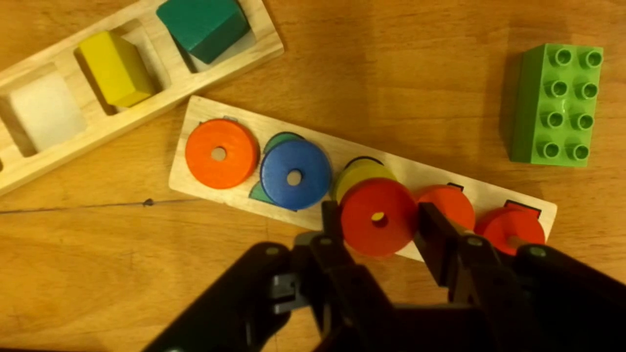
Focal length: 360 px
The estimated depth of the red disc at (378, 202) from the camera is 158 millimetres.
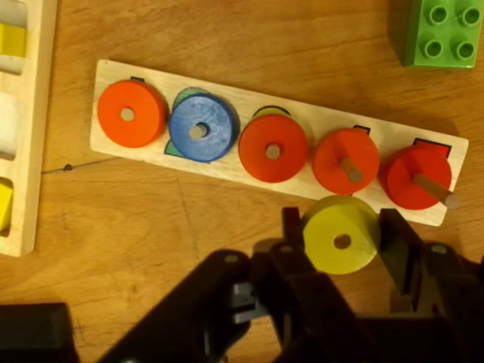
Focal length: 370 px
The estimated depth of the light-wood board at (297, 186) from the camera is 218 millimetres.
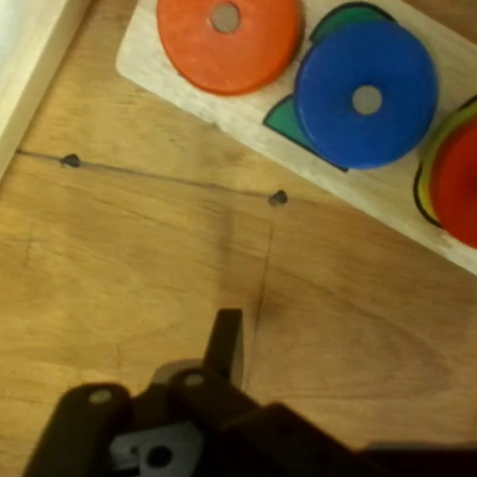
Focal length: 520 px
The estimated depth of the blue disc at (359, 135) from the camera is 141 millimetres.
